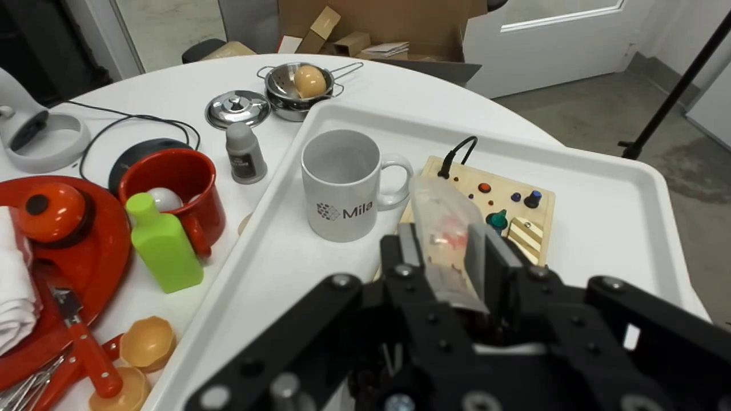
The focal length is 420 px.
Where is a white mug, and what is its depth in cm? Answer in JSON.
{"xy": [342, 188], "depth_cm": 39.6}
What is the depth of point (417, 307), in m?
0.102
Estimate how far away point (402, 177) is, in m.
0.540
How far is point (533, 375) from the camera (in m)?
0.089
